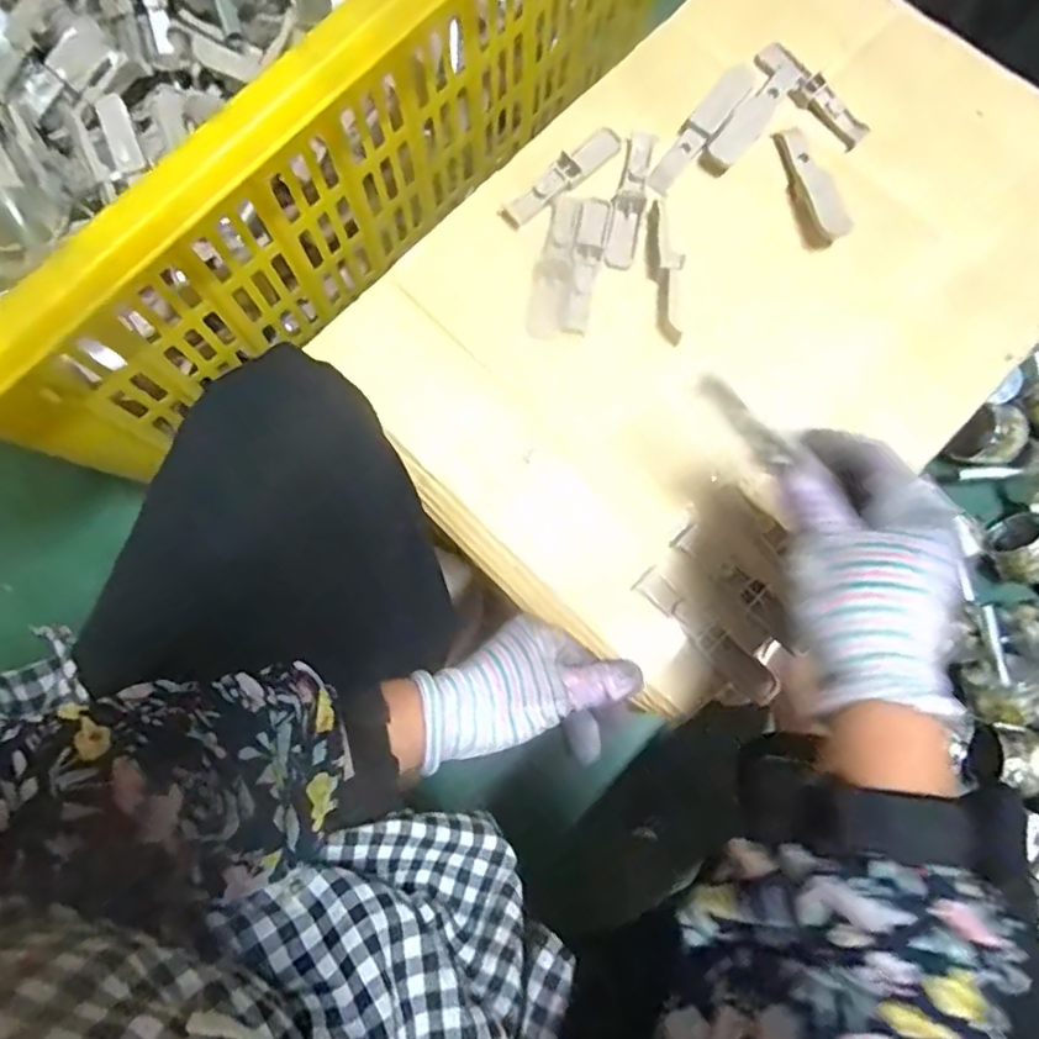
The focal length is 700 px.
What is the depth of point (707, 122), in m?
0.476
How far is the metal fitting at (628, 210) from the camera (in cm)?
48.2
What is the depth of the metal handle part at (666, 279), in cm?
46.3
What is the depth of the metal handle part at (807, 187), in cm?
47.0
